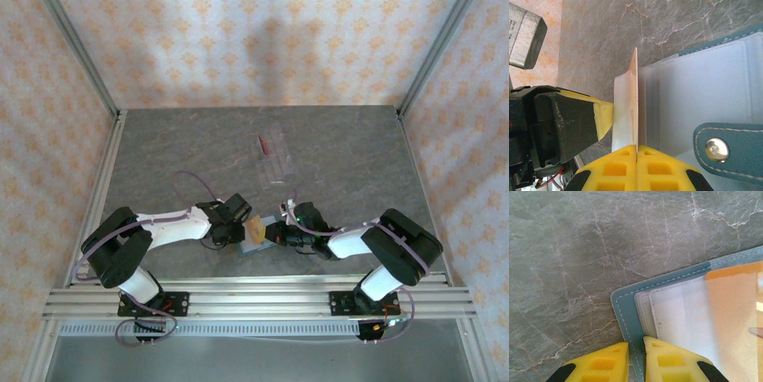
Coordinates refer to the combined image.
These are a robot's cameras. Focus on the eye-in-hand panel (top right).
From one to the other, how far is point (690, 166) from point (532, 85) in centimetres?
67.1

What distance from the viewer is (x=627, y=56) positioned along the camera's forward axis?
16.3cm

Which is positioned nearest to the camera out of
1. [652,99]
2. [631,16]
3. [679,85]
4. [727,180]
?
[727,180]

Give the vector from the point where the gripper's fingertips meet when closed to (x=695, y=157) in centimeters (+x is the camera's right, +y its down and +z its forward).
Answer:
(3.5, 0.4, 0.2)

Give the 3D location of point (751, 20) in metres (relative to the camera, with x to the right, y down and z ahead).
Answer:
(0.054, -0.035, 0.073)

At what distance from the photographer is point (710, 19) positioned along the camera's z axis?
0.292ft

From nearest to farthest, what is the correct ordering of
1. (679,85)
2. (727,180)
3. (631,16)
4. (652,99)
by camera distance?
(727,180)
(679,85)
(652,99)
(631,16)

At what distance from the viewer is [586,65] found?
0.914 ft

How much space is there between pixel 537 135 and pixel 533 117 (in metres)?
0.015

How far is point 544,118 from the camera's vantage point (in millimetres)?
125

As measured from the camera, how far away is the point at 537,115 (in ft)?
0.403

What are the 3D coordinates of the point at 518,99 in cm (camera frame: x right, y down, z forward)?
(-8.0, 0.3, 10.4)

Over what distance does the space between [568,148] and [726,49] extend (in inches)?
5.35

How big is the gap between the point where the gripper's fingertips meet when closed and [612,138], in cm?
8.5

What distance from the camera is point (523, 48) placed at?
0.113 metres

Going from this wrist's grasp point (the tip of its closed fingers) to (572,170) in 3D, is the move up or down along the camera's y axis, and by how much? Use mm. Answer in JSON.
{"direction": "down", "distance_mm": 124}

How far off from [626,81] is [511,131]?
0.096 metres

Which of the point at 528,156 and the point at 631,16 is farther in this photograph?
the point at 631,16

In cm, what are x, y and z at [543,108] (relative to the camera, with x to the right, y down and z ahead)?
(-7.6, 1.2, 12.4)

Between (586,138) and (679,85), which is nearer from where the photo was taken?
(679,85)

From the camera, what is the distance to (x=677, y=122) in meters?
0.107

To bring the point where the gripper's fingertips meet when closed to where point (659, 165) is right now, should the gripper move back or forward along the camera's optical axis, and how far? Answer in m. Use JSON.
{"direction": "back", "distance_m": 0.022}

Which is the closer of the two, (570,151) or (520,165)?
(520,165)

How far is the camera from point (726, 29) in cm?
8.2

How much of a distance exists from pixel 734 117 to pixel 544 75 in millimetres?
669

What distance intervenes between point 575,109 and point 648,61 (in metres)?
0.074

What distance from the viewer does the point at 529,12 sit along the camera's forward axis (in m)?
0.111
